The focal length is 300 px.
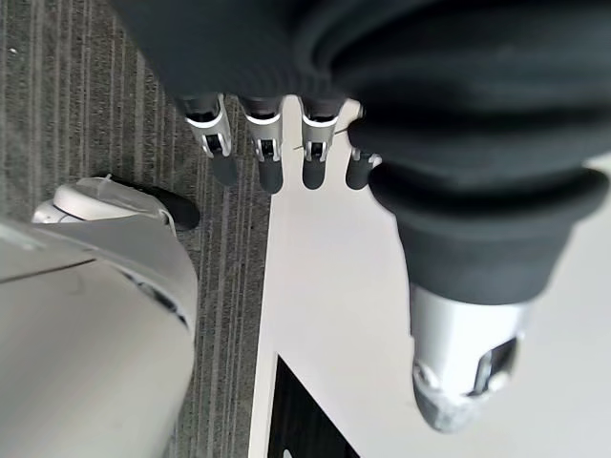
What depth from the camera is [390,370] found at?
301 millimetres

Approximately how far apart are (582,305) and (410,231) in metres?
0.172

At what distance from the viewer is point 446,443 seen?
24.0cm

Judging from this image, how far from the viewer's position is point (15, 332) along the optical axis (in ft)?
0.275

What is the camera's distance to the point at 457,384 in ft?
0.215

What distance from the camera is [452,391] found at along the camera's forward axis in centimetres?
6.6

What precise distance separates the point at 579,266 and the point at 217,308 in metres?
0.598

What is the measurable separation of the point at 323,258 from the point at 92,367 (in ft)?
1.162

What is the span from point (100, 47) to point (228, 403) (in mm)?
732

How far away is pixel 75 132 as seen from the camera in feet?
1.662

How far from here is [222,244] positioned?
0.621 metres

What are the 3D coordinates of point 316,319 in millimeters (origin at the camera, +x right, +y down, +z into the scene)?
(7, 112, 450)

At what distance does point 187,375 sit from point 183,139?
0.528m

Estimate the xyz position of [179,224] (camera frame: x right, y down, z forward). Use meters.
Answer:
(-0.252, -0.039, 0.571)

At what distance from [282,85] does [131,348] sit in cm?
10.7

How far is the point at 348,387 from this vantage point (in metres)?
0.366

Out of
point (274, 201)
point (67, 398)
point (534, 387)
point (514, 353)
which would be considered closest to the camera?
point (514, 353)

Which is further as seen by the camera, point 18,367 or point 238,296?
point 238,296

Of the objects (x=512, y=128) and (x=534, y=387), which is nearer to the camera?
(x=512, y=128)

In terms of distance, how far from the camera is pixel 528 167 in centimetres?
4.2

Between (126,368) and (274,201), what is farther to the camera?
(274,201)

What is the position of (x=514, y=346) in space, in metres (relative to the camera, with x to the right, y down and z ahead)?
(0.043, 0.022, 0.064)

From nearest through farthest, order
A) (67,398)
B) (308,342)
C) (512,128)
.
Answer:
(512,128)
(67,398)
(308,342)
